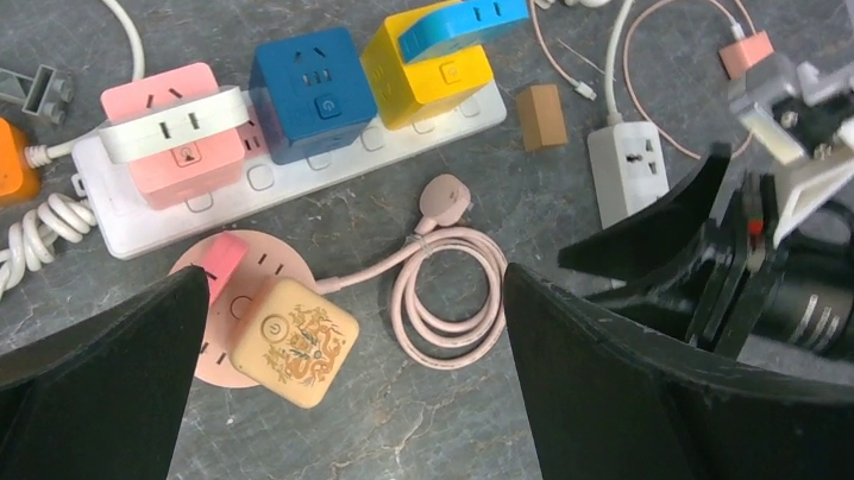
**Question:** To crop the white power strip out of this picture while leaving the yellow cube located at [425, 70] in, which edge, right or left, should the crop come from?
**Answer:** left

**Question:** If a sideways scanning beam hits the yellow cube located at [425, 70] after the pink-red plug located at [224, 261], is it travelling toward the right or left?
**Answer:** right

